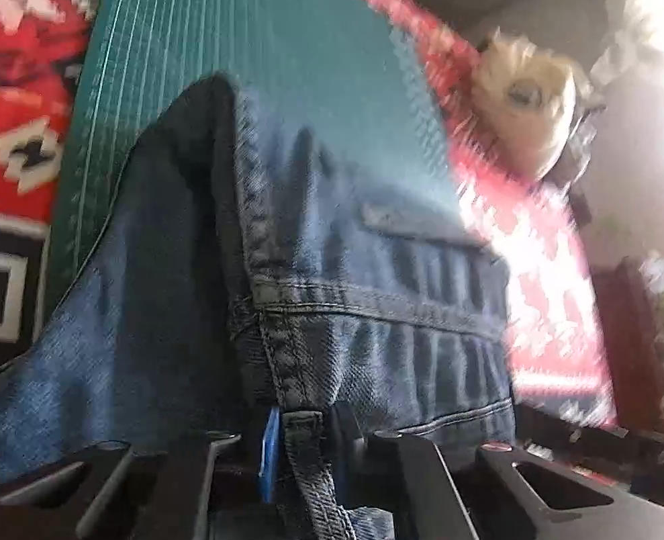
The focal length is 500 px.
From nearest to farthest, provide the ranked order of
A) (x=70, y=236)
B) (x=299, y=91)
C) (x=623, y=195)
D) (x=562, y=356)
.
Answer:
(x=70, y=236) → (x=299, y=91) → (x=562, y=356) → (x=623, y=195)

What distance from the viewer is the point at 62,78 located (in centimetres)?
17.8

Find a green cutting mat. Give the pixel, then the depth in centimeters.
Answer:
(240, 28), 27.2 centimeters

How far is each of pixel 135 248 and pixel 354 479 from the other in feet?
0.358

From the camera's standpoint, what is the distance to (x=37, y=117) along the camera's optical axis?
0.165m

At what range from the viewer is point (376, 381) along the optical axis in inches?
7.01

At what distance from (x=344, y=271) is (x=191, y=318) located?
6.0cm

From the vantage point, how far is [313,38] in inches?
12.80

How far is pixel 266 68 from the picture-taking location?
0.277 meters

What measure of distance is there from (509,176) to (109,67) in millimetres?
432

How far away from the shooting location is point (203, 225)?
180 millimetres

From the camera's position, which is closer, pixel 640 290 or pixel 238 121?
pixel 238 121

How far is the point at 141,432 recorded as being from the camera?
141mm

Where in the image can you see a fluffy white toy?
(529,95)

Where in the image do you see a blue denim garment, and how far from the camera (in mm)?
(321, 257), 183 mm

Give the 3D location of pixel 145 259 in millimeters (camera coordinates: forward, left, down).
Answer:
(162, 64, -4)

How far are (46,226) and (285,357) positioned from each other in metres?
0.097

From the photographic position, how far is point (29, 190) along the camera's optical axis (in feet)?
0.510

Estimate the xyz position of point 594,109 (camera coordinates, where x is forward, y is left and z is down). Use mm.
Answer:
(539, -328, -203)

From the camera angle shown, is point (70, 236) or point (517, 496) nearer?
point (517, 496)
